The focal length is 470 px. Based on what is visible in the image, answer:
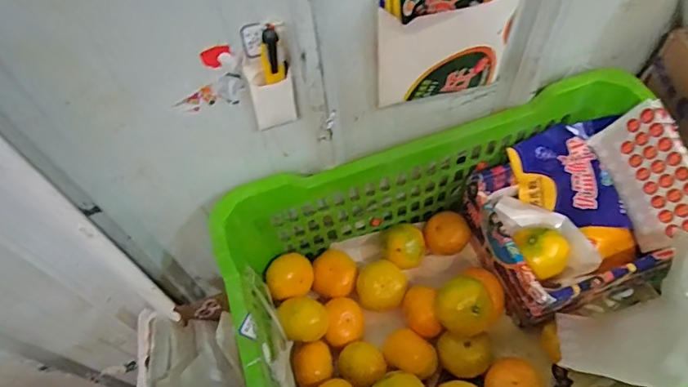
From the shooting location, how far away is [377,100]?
0.45 metres

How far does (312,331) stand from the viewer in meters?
0.53

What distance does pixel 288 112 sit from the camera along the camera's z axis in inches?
16.37

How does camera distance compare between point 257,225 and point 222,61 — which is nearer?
point 222,61

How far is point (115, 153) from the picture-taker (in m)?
0.38

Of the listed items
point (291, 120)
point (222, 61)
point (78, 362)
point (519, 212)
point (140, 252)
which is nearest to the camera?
point (222, 61)

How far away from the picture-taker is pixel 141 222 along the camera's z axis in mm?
462

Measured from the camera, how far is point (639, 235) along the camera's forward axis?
519mm

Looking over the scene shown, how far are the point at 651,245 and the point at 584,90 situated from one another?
0.19m

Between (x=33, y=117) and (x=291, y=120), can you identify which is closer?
(x=33, y=117)

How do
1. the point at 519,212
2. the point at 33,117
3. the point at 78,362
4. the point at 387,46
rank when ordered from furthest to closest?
the point at 78,362, the point at 519,212, the point at 387,46, the point at 33,117

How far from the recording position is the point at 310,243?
612mm

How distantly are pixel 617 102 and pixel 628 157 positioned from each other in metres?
0.06

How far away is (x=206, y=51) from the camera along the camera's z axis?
1.110ft

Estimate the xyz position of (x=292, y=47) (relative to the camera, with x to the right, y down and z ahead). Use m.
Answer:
(-0.039, -0.111, 0.355)

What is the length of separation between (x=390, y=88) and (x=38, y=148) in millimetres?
284

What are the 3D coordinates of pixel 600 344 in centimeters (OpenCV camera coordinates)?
(26.2, 15.4, 47.5)

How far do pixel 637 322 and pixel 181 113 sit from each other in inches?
18.87

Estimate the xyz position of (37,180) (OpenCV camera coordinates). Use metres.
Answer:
(-0.229, -0.009, 0.348)

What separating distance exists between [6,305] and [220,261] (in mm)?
244

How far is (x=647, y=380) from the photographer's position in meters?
0.39

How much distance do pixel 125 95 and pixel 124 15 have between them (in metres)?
0.07

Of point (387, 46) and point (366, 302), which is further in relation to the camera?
point (366, 302)
